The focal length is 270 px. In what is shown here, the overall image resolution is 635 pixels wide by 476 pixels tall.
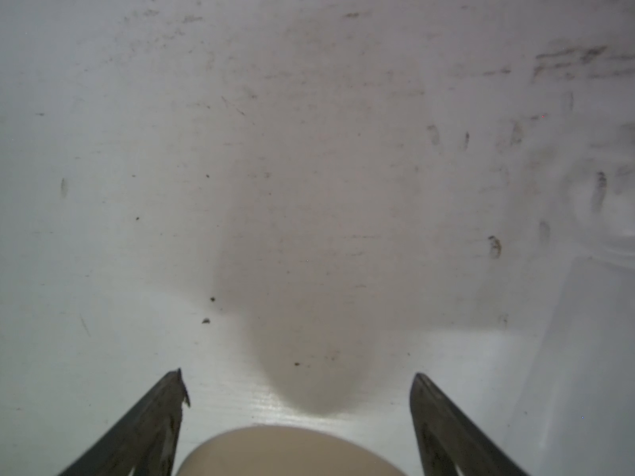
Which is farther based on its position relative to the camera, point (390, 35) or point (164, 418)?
point (390, 35)

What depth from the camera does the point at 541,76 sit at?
101 millimetres

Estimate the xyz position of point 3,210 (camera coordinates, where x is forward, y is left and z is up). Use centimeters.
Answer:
(11.3, 14.8, 1.2)

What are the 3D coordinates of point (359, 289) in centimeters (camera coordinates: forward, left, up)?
(11.4, -1.7, -2.0)

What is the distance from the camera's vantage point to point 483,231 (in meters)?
0.11

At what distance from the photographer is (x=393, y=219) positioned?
0.11m

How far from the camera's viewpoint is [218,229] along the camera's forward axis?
112mm

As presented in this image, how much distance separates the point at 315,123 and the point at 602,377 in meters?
0.15

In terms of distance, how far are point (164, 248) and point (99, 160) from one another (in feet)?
0.15

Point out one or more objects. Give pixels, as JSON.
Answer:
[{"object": "tan lid", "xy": [290, 453]}]

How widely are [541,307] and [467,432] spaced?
0.225ft

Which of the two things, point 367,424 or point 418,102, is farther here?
point 367,424

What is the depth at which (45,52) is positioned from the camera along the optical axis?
10.3 centimetres

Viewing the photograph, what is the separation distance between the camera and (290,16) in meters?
0.10

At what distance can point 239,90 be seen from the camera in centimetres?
10.4

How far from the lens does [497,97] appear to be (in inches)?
4.03

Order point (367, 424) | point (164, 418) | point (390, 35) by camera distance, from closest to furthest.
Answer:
point (164, 418), point (390, 35), point (367, 424)

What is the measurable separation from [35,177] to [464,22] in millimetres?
186
